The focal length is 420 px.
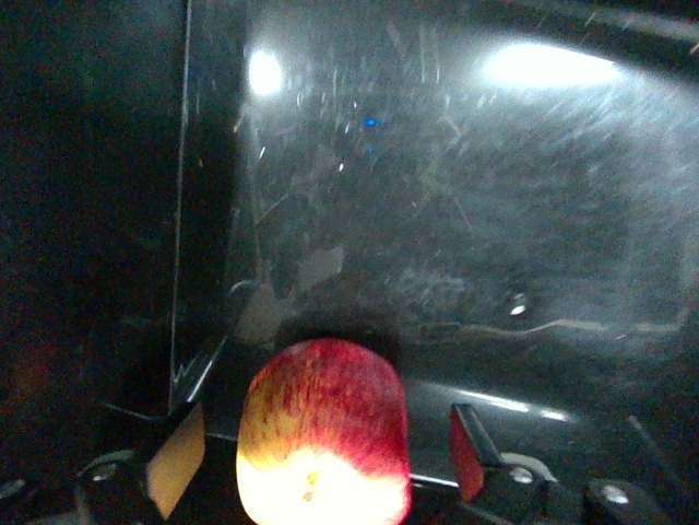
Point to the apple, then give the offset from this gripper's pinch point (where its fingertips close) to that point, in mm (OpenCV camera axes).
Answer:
[323,431], offset (1, -9, -26)

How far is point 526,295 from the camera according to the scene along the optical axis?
182mm

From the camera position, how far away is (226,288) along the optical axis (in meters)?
0.19

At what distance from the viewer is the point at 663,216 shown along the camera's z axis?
16.5 centimetres

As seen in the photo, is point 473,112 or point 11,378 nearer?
point 11,378

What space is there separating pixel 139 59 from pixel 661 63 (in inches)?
6.97

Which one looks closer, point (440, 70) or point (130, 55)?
point (130, 55)

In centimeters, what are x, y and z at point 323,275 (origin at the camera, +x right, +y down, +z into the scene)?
(-1.3, 0.3, 18.6)

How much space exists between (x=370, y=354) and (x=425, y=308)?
0.03 m

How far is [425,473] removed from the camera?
223 millimetres

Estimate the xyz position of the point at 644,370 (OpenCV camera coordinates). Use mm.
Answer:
(132, 47, 190)

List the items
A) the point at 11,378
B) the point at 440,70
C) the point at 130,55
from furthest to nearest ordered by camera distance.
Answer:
the point at 440,70, the point at 130,55, the point at 11,378

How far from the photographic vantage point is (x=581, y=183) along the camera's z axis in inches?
6.42

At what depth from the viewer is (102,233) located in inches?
5.31

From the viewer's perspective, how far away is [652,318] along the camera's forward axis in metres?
0.18

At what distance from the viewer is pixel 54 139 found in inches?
4.29

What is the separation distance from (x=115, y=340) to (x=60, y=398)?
28 mm
